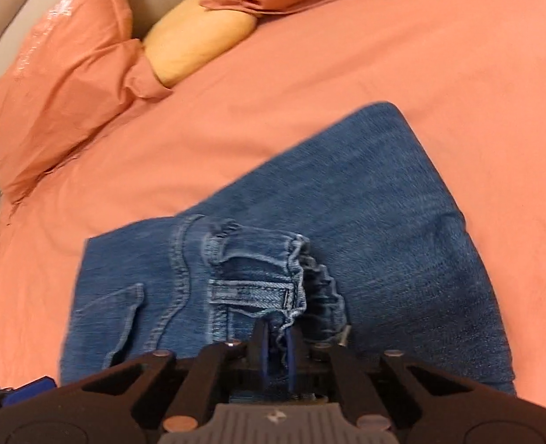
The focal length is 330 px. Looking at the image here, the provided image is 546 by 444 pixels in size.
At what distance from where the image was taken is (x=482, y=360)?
0.126 m

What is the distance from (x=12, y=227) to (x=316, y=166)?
2.843ft

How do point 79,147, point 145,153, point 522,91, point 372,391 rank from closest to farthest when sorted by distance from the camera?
point 372,391 < point 522,91 < point 145,153 < point 79,147

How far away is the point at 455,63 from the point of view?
0.257 metres

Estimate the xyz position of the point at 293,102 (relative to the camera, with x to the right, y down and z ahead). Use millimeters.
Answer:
(21, -125, 326)

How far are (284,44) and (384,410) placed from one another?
0.435 m

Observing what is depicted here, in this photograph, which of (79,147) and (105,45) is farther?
(79,147)

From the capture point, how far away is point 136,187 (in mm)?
399

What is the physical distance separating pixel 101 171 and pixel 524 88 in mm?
572

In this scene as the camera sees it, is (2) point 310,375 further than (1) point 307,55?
No

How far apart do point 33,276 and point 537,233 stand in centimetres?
70.4

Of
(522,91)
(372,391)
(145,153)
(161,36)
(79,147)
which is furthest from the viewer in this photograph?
(79,147)

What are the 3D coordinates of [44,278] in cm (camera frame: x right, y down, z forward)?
(-39.1, 8.6, 45.4)

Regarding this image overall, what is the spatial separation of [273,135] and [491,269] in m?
0.228

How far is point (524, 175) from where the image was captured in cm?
18.7

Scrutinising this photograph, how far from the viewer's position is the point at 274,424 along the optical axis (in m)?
0.053

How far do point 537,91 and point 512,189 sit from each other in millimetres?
118

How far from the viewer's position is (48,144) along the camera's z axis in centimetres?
55.4

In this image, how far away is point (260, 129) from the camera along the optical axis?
0.328 metres

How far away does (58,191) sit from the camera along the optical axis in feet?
1.875

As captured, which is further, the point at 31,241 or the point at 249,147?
the point at 31,241

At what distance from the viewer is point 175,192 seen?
0.351 metres

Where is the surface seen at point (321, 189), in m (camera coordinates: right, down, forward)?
(0.036, -0.024, 0.238)
